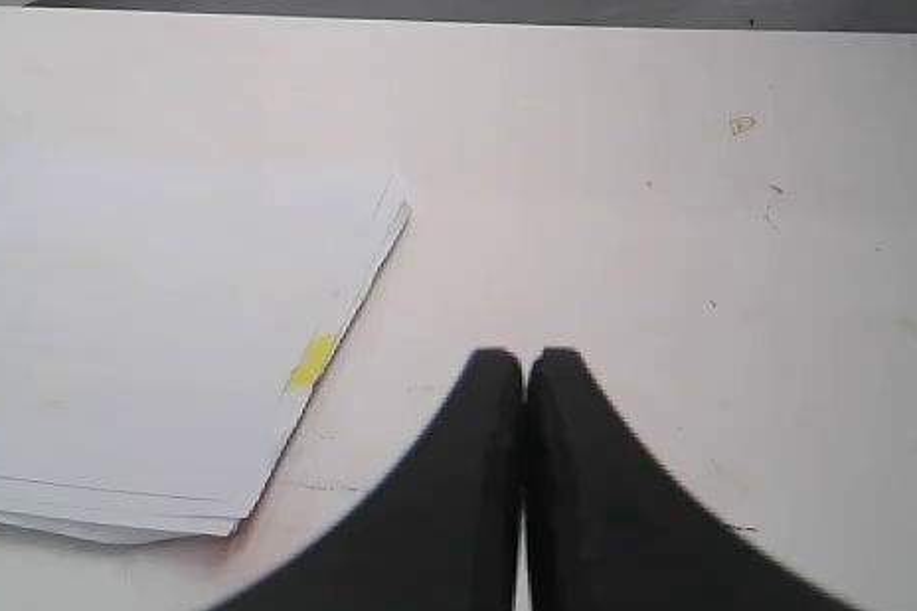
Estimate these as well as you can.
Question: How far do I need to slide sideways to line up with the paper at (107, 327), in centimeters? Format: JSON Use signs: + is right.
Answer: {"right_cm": -17}

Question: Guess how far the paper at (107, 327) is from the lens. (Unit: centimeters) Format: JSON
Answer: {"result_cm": 41}

